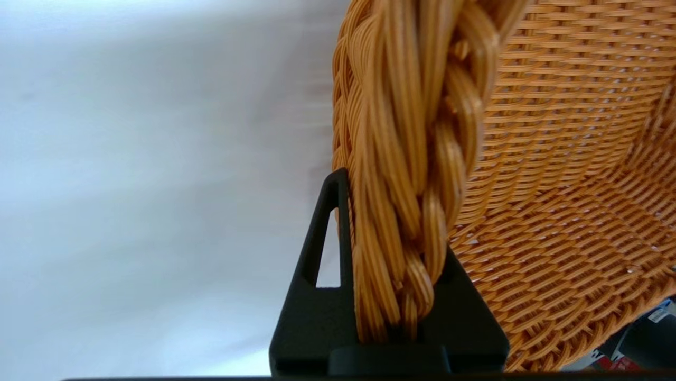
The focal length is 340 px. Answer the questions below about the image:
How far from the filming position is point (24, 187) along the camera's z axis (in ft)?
0.434
